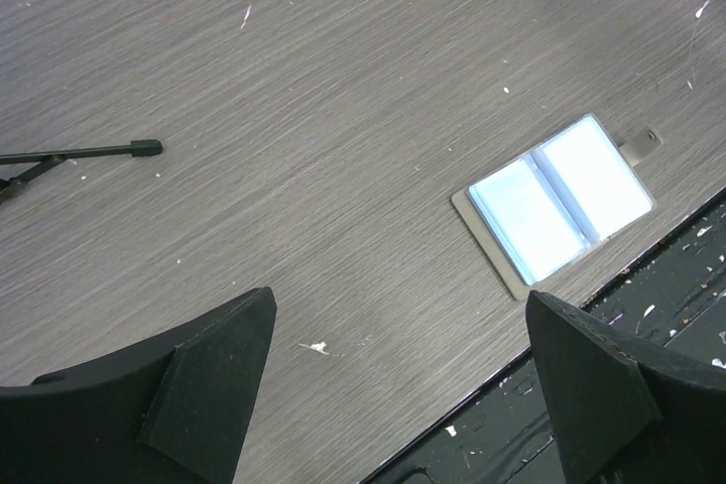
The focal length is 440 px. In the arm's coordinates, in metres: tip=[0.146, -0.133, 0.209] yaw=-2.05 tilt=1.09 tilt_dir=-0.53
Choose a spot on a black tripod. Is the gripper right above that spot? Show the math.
Black tripod: at (49, 160)
Going straight down, the gripper lands at: (375, 319)
Gap right in the image ≈ -0.234 m
Gap up in the image ≈ 0.108 m
Image right, in the arm's axes = (cos(yaw), sin(yaw)) = (cos(-2.05), sin(-2.05)) = (-0.461, -0.887)
Image up, in the arm's axes = (-sin(yaw), cos(yaw)) = (0.887, -0.461)
Move = gap right · image right + gap up · image up = -0.234 · (-0.461, -0.887) + 0.108 · (0.887, -0.461) = (0.204, 0.158) m
New position = tip + move = (0.146, -0.133) + (0.204, 0.158) = (0.350, 0.025) m
Distance to move = √(0.204² + 0.158²) = 0.258 m
Lined up (within 0.02 m)? 0.258 ≥ 0.02, so no
